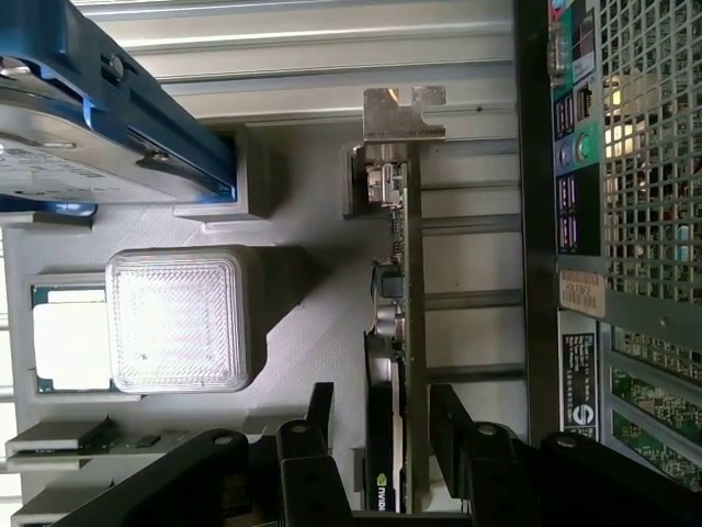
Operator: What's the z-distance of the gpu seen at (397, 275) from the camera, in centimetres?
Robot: That's 14.9 centimetres.
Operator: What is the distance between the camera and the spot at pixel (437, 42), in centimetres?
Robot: I'd estimate 22.1 centimetres.
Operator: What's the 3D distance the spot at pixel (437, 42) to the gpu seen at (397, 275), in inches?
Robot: Approximately 5.6 inches.
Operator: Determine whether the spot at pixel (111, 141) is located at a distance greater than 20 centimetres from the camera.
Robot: no
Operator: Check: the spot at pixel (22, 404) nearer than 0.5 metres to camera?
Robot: yes
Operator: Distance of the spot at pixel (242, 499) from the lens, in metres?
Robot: Roughly 0.100 metres from the viewpoint.
